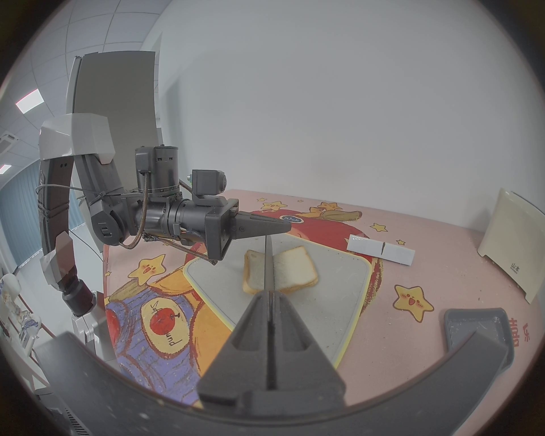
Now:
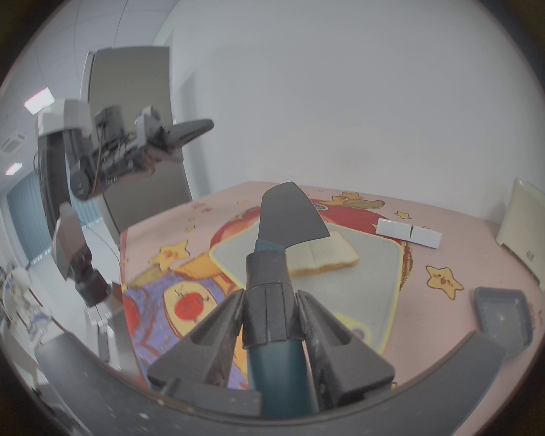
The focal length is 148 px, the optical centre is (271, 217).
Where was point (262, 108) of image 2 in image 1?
[243, 117]
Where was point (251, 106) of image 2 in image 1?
[233, 114]
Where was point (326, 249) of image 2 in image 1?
[288, 268]
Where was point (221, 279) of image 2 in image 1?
[192, 296]
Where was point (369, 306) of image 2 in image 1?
[326, 329]
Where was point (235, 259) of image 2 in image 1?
[206, 276]
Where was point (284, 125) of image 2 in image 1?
[265, 134]
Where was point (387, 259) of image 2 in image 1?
[353, 279]
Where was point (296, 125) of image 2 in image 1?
[276, 135]
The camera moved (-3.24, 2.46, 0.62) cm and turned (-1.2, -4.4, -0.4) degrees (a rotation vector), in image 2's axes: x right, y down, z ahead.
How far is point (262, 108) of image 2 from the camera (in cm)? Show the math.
Same point in image 1: (243, 117)
Lens distortion: too large to triangulate
Depth ≈ 53.2 cm
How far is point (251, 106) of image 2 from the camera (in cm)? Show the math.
Same point in image 1: (233, 114)
Lens distortion: too large to triangulate
Depth ≈ 56.1 cm
